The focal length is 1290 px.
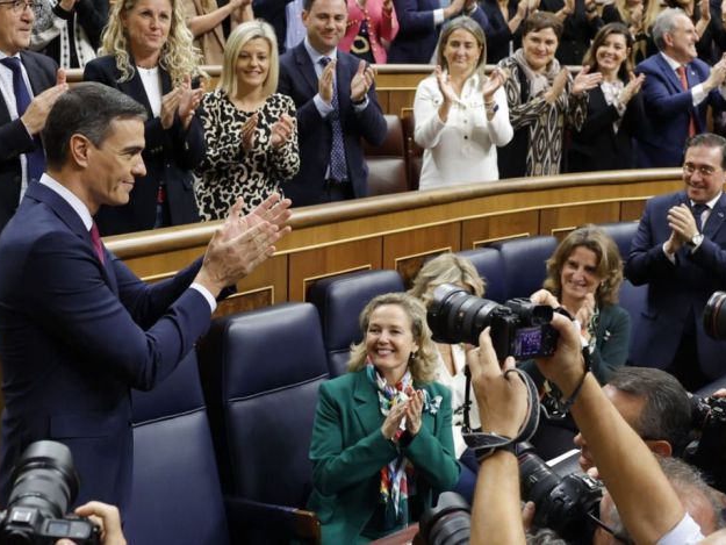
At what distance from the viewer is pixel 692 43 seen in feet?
14.1

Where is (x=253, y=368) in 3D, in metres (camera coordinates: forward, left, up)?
(2.44, 0.21, -0.18)

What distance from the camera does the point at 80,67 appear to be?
352cm

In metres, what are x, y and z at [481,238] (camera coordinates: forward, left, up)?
(3.52, -0.32, 0.09)

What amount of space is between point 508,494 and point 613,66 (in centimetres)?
304

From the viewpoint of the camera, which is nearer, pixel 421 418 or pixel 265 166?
pixel 421 418

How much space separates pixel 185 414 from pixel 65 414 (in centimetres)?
56

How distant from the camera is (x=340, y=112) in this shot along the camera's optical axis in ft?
10.8

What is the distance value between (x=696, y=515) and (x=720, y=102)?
318cm

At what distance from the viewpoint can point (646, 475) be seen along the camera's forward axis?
4.67 feet

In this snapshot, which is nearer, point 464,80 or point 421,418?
point 421,418

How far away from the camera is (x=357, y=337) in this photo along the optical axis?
108 inches

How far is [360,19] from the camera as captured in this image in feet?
14.2

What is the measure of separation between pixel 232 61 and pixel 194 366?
92 cm

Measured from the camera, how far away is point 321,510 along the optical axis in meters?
2.41

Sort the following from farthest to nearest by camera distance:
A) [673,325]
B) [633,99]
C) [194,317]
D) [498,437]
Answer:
1. [633,99]
2. [673,325]
3. [194,317]
4. [498,437]

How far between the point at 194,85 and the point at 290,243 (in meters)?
0.48

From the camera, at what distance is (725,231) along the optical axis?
348 centimetres

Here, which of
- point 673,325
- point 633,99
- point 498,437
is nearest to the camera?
point 498,437

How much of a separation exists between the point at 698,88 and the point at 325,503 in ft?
7.76

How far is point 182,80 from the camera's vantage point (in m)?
2.86

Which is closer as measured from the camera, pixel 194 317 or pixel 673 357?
pixel 194 317

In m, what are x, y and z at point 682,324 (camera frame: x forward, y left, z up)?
(3.44, -0.85, -0.14)
